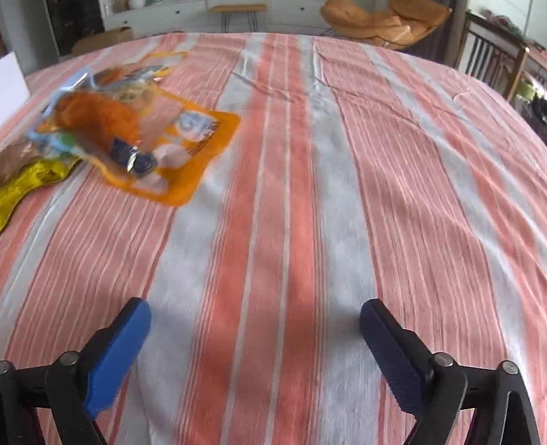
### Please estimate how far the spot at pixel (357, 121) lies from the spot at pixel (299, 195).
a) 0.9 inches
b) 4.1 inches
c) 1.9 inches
b

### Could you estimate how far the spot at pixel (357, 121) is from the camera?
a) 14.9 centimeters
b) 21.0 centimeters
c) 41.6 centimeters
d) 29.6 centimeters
b

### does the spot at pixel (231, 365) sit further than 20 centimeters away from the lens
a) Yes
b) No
b

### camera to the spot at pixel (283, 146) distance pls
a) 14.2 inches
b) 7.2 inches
b

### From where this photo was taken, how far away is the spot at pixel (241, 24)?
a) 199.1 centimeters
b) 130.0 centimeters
a

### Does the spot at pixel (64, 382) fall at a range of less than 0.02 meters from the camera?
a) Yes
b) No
b

